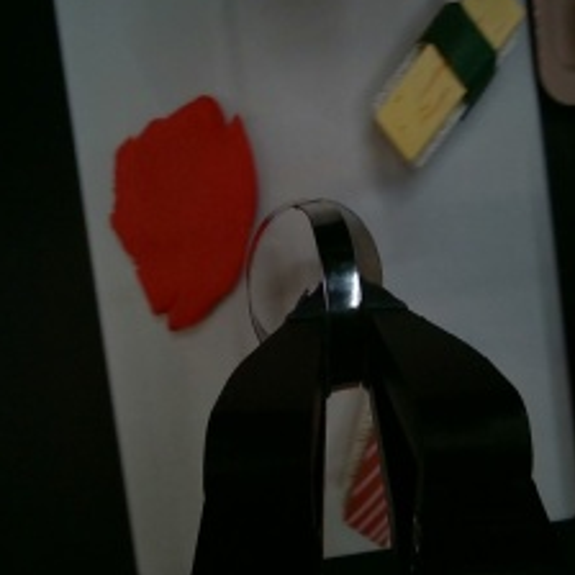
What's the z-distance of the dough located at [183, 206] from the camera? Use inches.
About 9.4 in

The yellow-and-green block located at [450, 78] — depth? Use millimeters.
About 201 mm

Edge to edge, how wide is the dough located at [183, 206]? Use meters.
About 0.087 m

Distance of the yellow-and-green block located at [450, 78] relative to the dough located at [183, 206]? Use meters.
About 0.158 m

